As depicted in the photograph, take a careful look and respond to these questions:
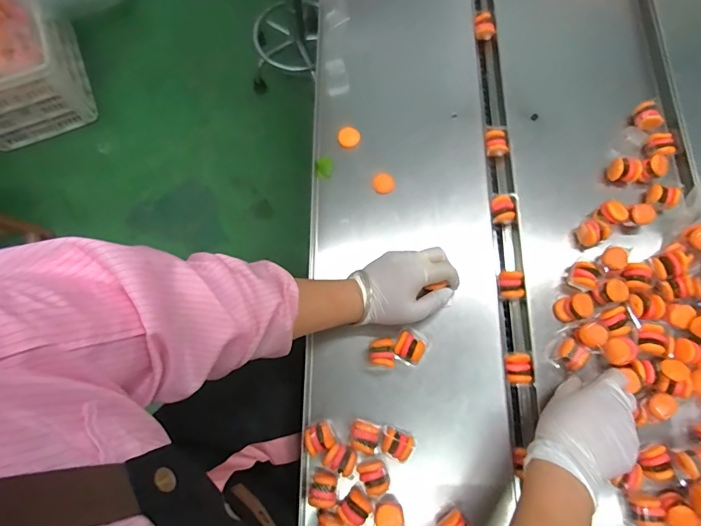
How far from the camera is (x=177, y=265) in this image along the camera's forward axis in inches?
13.43

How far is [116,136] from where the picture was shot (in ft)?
4.610

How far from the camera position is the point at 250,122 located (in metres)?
1.470

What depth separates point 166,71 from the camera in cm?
144.9

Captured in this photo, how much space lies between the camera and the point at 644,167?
0.550 m

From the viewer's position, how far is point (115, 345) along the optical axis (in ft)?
0.932

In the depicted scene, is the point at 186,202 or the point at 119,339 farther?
the point at 186,202

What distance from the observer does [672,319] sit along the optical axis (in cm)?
50.0

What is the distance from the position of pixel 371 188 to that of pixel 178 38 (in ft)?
4.196

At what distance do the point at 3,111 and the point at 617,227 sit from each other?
1638 mm

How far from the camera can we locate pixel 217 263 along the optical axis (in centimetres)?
38.0

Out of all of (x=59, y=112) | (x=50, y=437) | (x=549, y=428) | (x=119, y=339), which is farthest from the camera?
(x=59, y=112)

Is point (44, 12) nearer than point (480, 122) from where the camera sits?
No

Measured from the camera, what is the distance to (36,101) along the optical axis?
132.2 cm

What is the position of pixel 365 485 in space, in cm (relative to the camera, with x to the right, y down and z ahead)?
(1.6, 23.3, 45.3)

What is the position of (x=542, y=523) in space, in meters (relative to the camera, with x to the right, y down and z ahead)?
(0.158, 0.215, 0.356)

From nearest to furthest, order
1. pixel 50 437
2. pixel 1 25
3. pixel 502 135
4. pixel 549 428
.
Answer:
pixel 50 437
pixel 549 428
pixel 502 135
pixel 1 25

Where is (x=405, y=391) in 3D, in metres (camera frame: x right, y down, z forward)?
(0.066, 0.152, 0.512)

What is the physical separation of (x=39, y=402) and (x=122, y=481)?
63 millimetres

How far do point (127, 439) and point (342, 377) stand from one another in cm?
28.1

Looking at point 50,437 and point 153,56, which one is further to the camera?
point 153,56

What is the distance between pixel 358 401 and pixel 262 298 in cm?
20.7

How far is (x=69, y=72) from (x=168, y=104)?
285 mm
